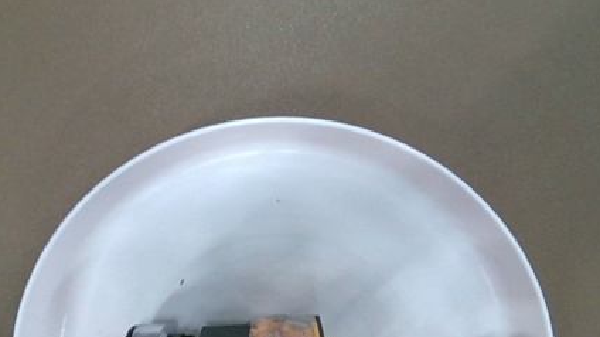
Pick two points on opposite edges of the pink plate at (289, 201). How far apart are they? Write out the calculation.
Physical size ≈ 17.9 cm
Opposite edges: (14, 328), (551, 328)
Size in pixels = 551 - 14 = 537 px
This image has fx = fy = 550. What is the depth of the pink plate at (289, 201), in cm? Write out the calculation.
Depth = focal length * physical size / size in pixels = 550 * 17.9 / 537 = 18.3 cm
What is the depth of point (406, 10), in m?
0.186
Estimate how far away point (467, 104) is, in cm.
19.0
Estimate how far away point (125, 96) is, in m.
0.193
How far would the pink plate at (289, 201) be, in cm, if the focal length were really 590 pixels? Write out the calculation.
Depth = focal length * physical size / size in pixels = 590 * 17.9 / 537 = 19.7 cm
